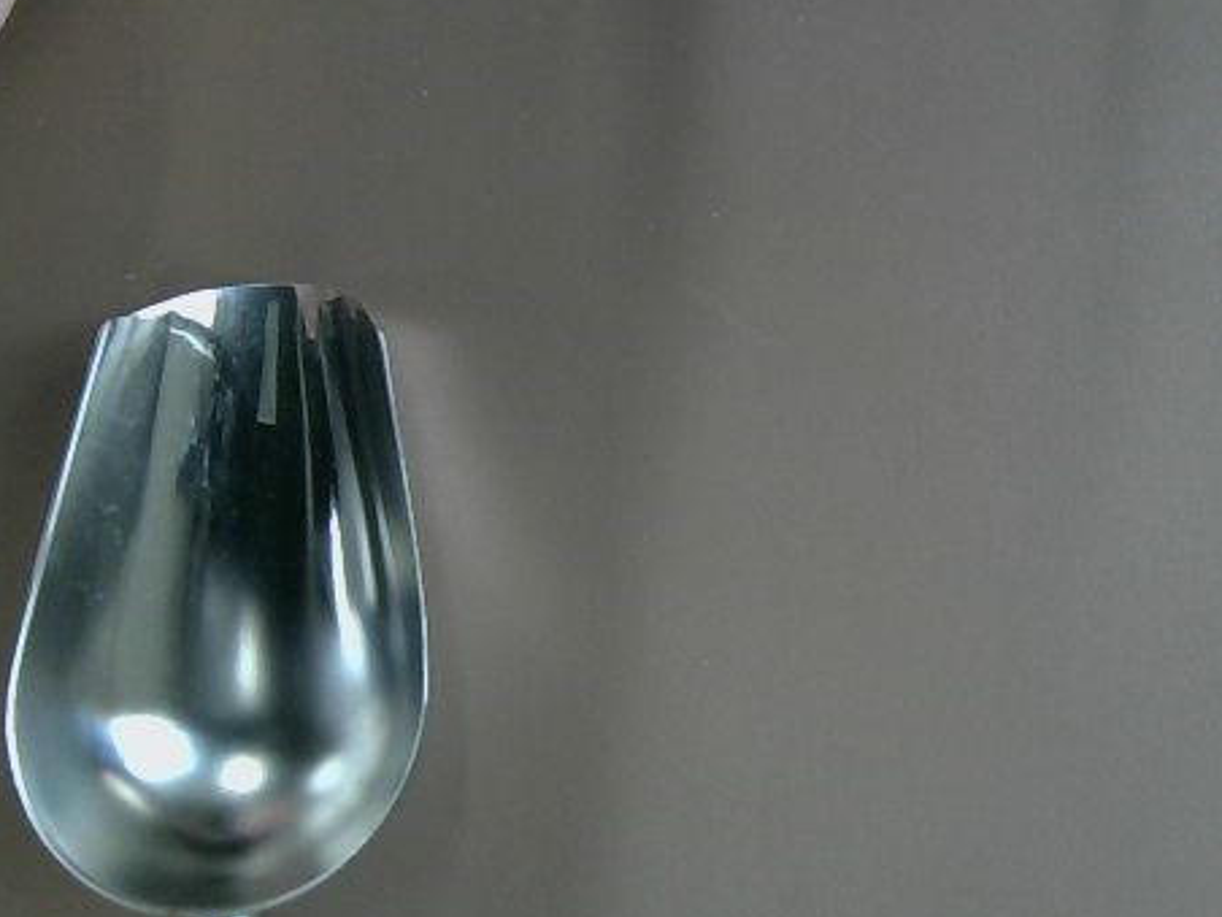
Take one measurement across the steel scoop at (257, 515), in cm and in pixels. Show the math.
Actual size ≈ 14.6 cm
Edges: (167, 913), (309, 287)
Size in the image = sqrt((309 - 167)^2 + (913 - 287)^2) = 642 px
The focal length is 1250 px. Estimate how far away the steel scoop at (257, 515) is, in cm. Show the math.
Distance from the camera = focal length * actual size / size in the image = 1250 * 14.6 / 642 = 28.4 cm
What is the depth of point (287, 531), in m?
0.30
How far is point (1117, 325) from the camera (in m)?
0.31
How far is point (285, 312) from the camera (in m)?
0.30
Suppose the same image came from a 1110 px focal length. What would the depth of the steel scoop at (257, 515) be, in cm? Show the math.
Distance from the camera = focal length * actual size / size in the image = 1110 * 14.6 / 642 = 25.2 cm
